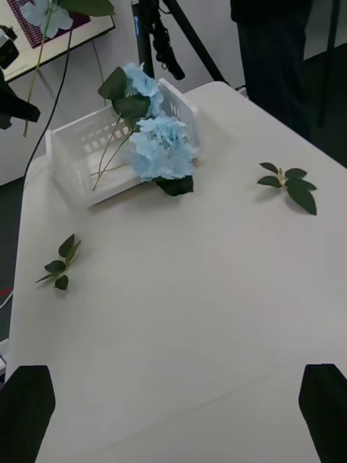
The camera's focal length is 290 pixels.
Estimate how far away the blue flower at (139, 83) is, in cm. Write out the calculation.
True span ≈ 13.9 cm
Endpoints: (126, 66), (161, 112)
Span in pixels = √((161 - 126)² + (112 - 66)²) = 58 px
Depth = focal length · true span / span in pixels = 290 · 13.9 / 58 = 69.5 cm
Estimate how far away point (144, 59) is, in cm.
107.8
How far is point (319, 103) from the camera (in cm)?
186.7
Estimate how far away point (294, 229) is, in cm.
50.4
